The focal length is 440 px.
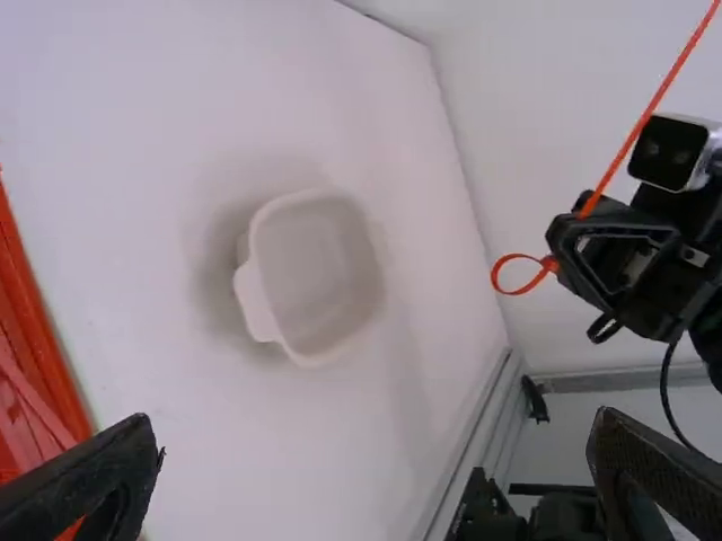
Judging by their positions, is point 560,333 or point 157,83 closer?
point 157,83

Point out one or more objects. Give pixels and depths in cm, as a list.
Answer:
- bowl (304,276): 43.1 cm

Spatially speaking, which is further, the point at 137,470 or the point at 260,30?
the point at 260,30

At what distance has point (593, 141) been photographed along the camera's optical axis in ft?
2.788

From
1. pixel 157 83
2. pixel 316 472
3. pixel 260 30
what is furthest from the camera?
pixel 260 30

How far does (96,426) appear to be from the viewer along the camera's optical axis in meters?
0.251

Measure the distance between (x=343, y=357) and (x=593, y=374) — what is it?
2.274ft

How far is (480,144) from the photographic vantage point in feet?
3.124

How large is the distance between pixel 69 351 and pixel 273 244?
19.1 cm

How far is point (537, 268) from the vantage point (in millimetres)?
961

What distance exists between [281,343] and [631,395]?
0.888 meters

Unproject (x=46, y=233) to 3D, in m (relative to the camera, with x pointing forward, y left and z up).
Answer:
(0.248, 0.184, 0.023)

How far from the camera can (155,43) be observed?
33.6 centimetres

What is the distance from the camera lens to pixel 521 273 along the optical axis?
3.209 ft

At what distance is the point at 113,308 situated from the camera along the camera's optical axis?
272 mm

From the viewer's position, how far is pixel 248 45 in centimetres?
43.0

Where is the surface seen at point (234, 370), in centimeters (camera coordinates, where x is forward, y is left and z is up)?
(34.3, 10.7, -7.4)

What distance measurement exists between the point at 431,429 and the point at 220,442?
0.356 m
